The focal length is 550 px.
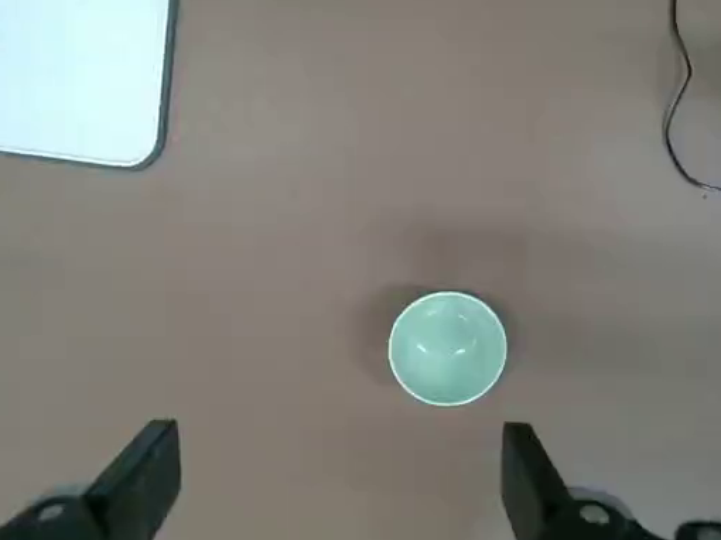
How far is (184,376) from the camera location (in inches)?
24.90

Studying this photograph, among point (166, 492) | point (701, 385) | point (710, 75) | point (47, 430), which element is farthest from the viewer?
point (47, 430)

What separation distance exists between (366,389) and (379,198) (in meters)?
0.216

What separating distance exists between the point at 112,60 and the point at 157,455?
1.838 feet

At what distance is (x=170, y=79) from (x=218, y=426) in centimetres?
38.9

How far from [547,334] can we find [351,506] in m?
0.304

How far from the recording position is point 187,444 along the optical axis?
2.118 ft

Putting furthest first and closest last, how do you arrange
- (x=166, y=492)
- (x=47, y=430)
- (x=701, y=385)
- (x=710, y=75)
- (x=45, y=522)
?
(x=47, y=430) → (x=701, y=385) → (x=710, y=75) → (x=166, y=492) → (x=45, y=522)

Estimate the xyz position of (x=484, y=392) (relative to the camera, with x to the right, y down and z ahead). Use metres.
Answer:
(0.126, 0.124, 0.560)

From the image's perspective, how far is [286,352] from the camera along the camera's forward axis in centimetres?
62.3

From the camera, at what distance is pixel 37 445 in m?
0.654

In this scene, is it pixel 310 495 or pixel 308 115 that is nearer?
pixel 308 115

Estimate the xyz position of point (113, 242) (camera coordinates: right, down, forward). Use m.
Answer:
(-0.273, -0.031, 0.611)

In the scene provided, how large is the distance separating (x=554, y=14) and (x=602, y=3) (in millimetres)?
50

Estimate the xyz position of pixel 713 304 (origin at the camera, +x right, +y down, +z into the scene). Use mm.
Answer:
(389, 38, 593)

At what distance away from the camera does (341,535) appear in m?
0.656

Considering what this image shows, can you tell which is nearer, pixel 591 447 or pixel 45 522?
pixel 45 522

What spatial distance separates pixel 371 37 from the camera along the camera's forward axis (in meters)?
0.564

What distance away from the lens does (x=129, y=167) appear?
1.951ft

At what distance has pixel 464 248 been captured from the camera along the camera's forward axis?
596mm

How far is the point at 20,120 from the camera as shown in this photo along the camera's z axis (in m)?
0.588

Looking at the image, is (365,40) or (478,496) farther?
(478,496)

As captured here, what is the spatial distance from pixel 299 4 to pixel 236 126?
0.142 metres
